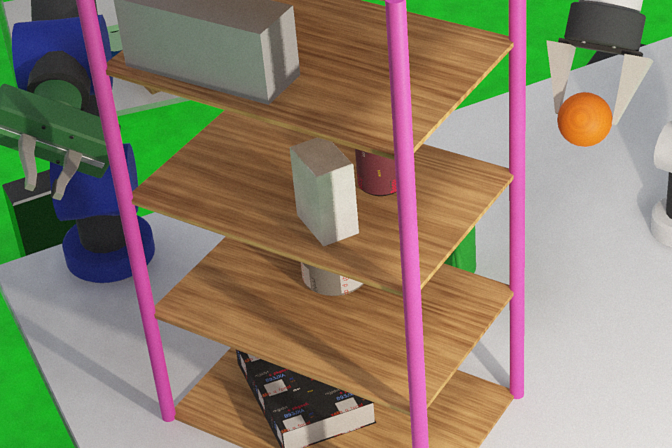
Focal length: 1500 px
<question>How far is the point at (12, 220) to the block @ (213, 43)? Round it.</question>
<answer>Around 1.8m.</answer>
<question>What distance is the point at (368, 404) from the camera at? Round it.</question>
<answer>1.8m.</answer>
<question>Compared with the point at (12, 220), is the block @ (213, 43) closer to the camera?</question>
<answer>Yes.</answer>
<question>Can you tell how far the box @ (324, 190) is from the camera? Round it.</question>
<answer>Roughly 1.5m.</answer>
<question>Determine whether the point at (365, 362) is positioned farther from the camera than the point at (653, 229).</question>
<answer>No.</answer>
